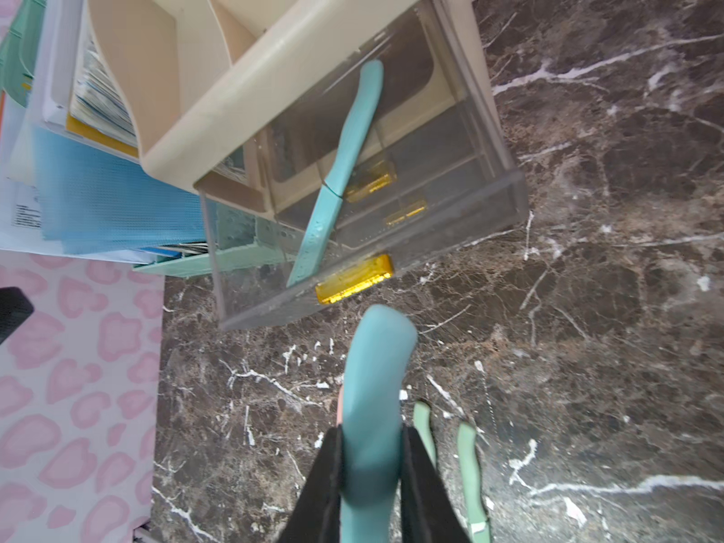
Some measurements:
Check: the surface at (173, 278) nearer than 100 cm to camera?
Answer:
yes
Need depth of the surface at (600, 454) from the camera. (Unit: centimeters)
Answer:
The camera is 26 cm from the surface at (600, 454).
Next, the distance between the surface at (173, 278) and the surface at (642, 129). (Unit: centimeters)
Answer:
roughly 76 cm
